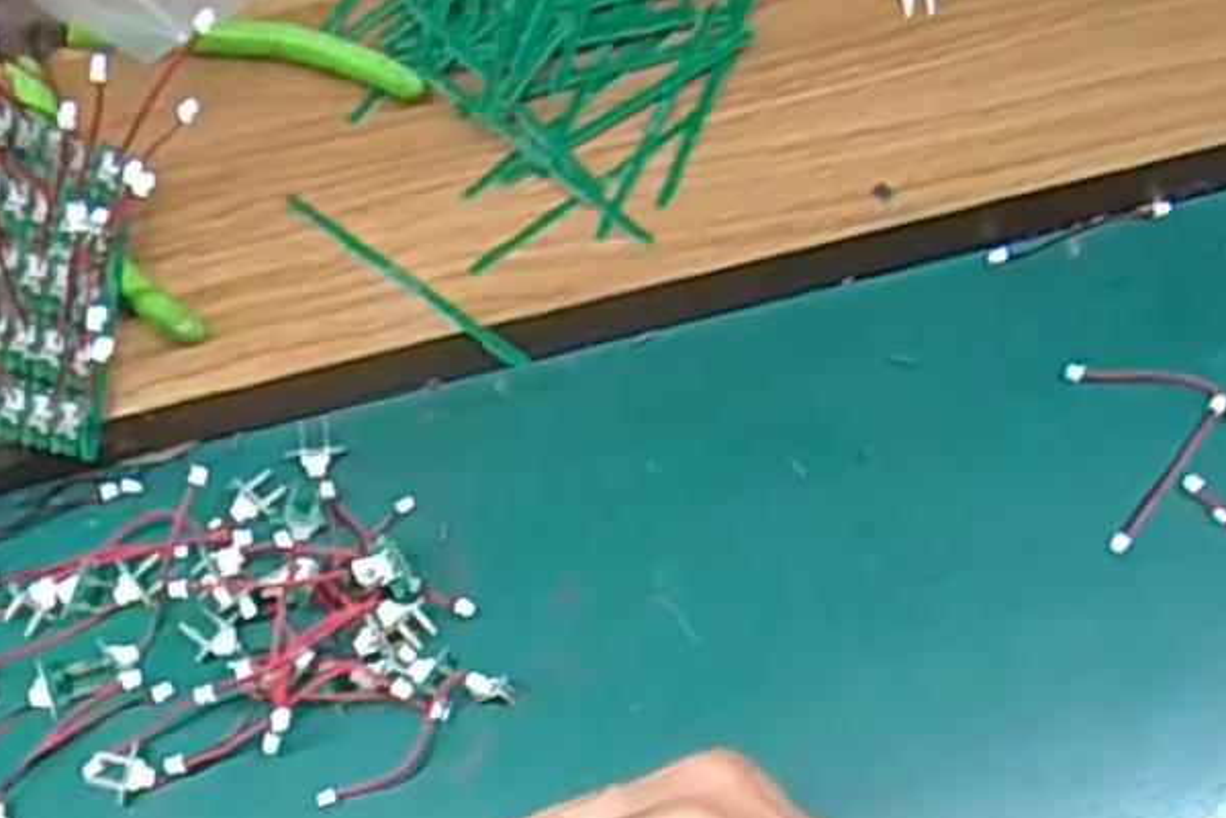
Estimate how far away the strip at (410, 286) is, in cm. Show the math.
Edge pixels: (291, 195), (524, 366)
Real size ~ 8.0 cm
Apparent size = sqrt((524 - 291)**2 + (366 - 195)**2) = 289 px
Focal length ~ 1430 px
Depth = focal length * real size / apparent size = 1430 * 8.0 / 289 = 39.6 cm
